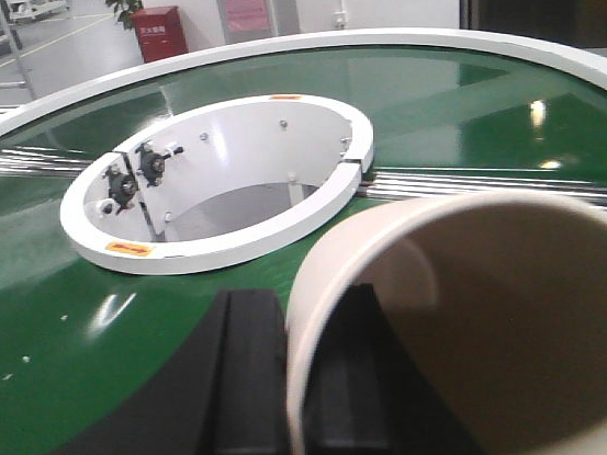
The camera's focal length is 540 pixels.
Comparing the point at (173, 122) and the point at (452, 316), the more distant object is the point at (173, 122).
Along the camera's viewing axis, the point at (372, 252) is 10cm out.
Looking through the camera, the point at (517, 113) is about 108cm away.
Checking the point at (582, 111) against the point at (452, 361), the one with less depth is the point at (452, 361).
